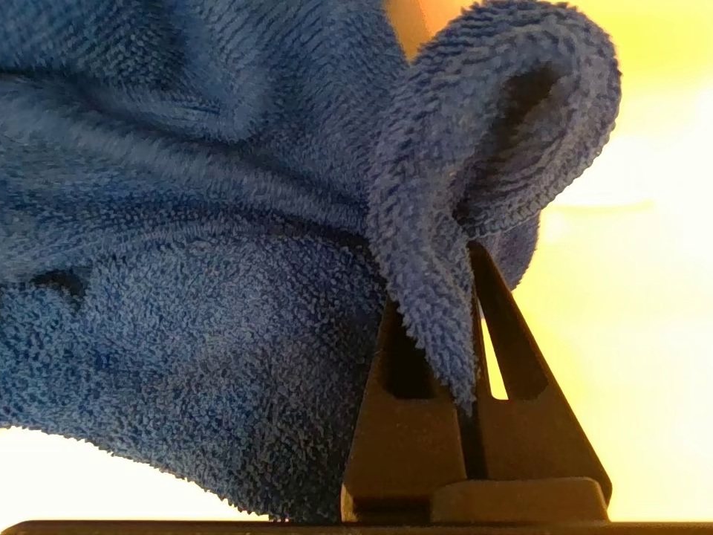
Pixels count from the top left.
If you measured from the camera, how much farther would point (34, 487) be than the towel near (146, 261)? 2.5 cm.
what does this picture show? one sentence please a close-up of a dark gripper holding a bunched-up piece of fluffy blue cloth against a bright, washed-out background.
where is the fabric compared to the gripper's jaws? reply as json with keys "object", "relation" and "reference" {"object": "blue cloth", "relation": "pinched between", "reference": "gripper jaws"}
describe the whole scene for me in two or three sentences a fuzzy blue cloth, like a towel, fills the left side and is pinched between the dark jaws of a gripper. part of it folds over into a loop above the jaw tips. the background is very bright, going from white to yellow and orange near the top.
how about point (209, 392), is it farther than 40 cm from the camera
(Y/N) N.
